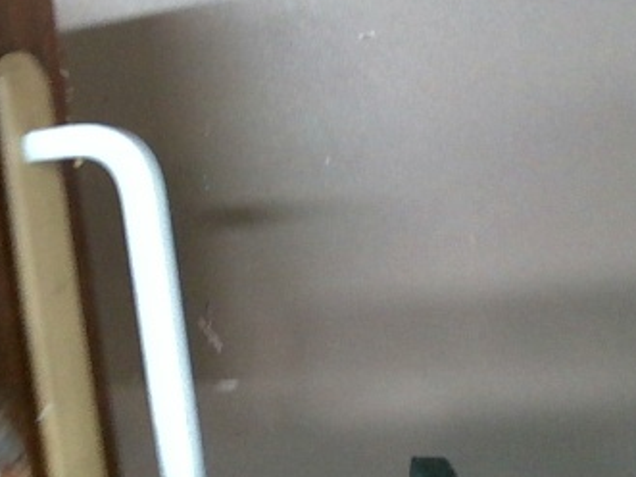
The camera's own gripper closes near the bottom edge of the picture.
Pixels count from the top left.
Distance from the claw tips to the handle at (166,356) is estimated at 2.6 centimeters.
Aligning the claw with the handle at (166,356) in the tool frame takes 0.6 centimeters to the left and 2.4 centimeters up.
